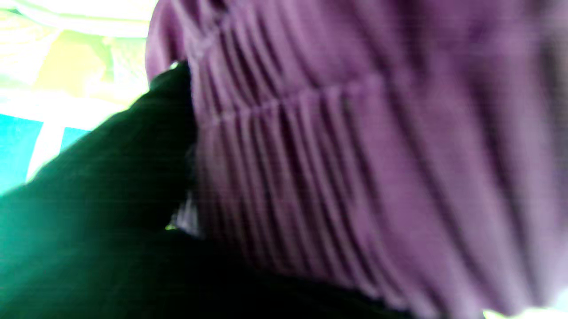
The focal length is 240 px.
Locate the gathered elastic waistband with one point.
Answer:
(337, 146)

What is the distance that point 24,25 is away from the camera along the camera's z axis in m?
0.605

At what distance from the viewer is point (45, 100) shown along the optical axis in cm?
57.2

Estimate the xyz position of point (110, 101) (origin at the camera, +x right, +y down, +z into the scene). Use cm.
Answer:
(-42.7, -13.3, 58.5)

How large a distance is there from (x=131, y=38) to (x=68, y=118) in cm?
25.1

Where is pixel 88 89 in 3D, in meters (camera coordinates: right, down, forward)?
(-0.482, -0.162, 0.582)

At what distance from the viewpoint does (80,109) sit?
0.574 m

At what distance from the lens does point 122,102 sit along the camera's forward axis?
0.589 metres

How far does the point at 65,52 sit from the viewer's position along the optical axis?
59.2 cm

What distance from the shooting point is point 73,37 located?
60.3 cm

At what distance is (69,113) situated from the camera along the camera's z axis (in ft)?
1.875

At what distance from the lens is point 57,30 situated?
60.6 cm

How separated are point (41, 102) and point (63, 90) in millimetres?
60

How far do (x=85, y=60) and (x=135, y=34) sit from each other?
0.446ft

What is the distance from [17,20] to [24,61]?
0.129 meters
